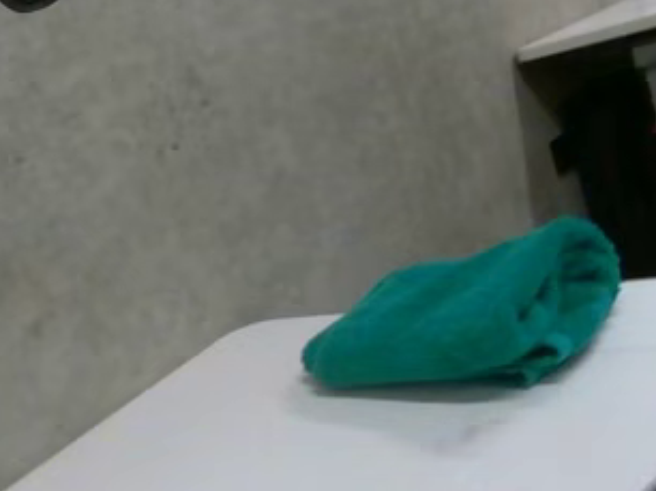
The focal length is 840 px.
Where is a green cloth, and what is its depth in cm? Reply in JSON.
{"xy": [502, 314], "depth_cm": 53.8}
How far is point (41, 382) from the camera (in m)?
0.722
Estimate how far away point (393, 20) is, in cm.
132.4
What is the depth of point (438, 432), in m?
0.537
